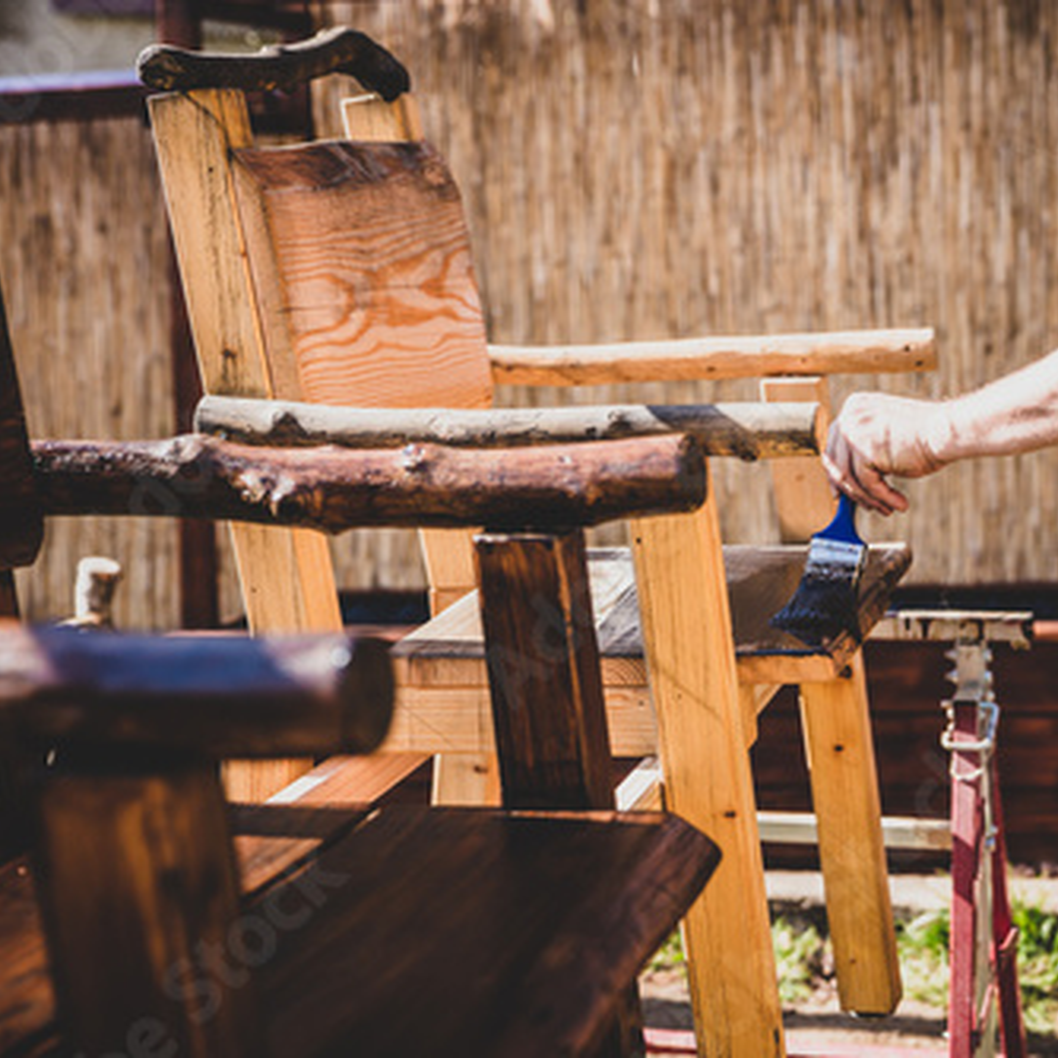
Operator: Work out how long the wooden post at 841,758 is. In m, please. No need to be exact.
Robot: The estimate for the length of the wooden post at 841,758 is 0.74 meters.
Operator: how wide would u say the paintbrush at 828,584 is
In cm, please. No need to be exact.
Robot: From the image, the width of the paintbrush at 828,584 is estimated at 5 centimeters.
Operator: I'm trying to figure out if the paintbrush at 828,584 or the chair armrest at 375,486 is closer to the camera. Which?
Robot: For the paintbrush at 828,584 versus the chair armrest at 375,486, closer to the camera is the chair armrest.
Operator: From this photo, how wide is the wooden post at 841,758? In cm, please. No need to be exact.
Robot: The wooden post at 841,758 is roughly 8 centimeters across.
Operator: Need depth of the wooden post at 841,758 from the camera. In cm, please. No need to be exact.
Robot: In this image, the depth of the wooden post at 841,758 is roughly 221 centimeters.
